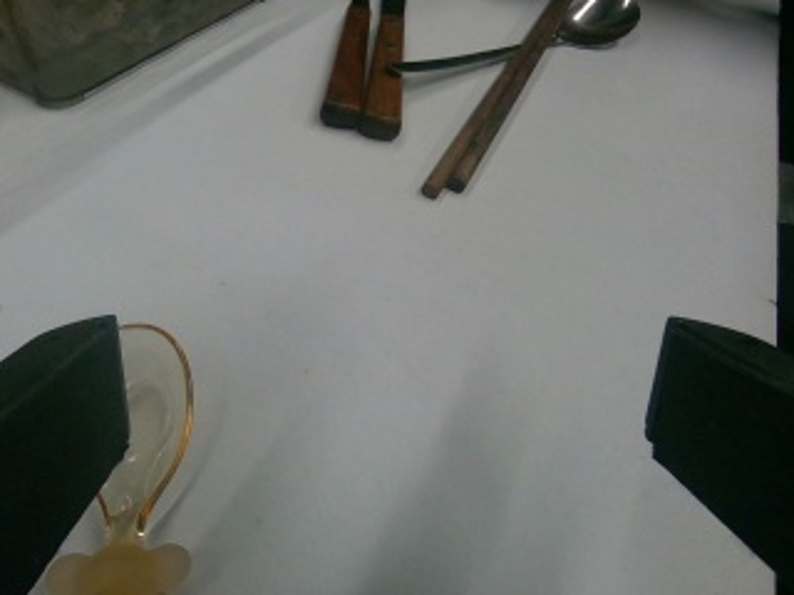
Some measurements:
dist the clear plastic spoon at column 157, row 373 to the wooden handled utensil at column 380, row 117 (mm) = 133
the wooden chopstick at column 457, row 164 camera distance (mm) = 214
